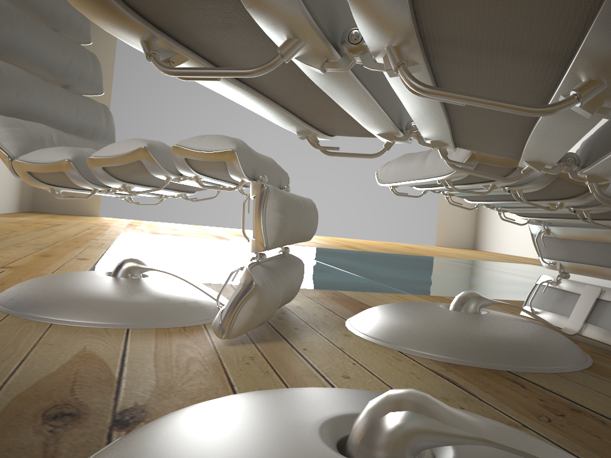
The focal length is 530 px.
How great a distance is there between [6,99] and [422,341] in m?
0.98

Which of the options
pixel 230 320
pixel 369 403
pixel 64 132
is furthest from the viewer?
pixel 64 132

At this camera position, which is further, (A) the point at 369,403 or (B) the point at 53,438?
(B) the point at 53,438

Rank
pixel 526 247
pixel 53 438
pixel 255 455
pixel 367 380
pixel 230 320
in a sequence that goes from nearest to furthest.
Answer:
pixel 255 455
pixel 53 438
pixel 367 380
pixel 230 320
pixel 526 247

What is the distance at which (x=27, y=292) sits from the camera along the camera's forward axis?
1102 millimetres

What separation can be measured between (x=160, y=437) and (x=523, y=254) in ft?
23.0

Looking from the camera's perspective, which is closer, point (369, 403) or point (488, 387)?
point (369, 403)

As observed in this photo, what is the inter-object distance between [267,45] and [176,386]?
539 mm

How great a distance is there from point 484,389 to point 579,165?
0.46 meters

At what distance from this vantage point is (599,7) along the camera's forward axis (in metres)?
0.20

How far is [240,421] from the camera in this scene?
48cm

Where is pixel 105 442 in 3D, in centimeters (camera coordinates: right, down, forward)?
(-20, 23, 54)

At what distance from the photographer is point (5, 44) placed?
1.17m

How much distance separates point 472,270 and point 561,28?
3422mm

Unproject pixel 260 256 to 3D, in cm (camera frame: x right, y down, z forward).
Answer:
(-9, 9, 107)

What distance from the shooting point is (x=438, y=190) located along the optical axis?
1.36m

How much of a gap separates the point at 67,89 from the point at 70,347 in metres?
0.89

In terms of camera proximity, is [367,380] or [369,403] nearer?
[369,403]

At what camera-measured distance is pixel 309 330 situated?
1.16 m

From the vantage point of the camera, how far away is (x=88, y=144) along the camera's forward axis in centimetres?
130

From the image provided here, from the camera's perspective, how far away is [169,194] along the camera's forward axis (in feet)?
4.40

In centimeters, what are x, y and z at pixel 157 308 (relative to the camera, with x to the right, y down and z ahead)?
(-30, 20, 109)

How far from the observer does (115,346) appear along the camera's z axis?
35.0 inches
